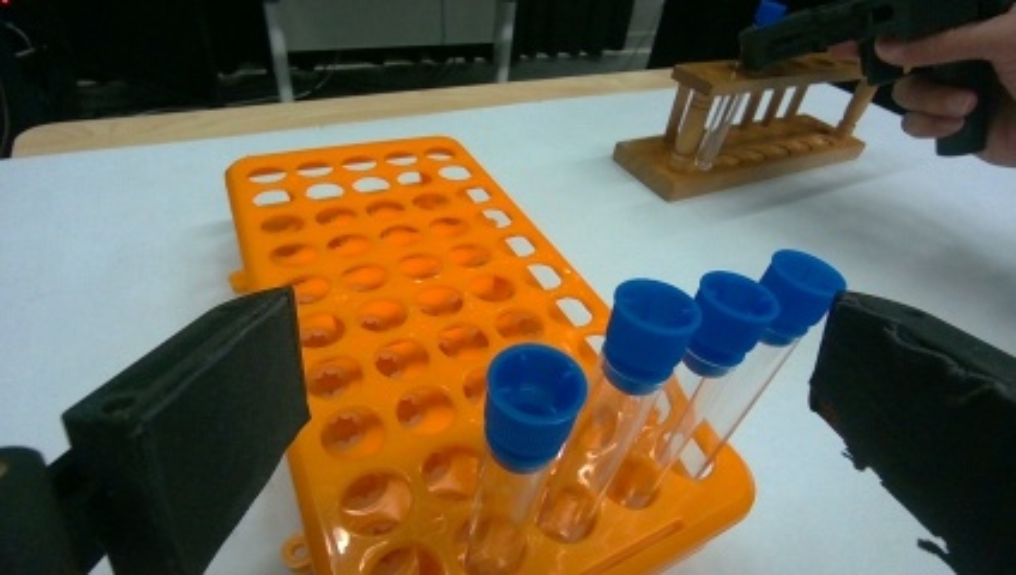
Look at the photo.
In the camera's view, which way would the blue-capped test tube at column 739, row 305 need to slide to line up with the blue cap at column 535, row 377: right or left?
Answer: Left
With sorted(objs, key=lambda o: o.x), would the blue-capped test tube appear after or before a detection at the image's centre column?
Answer: After
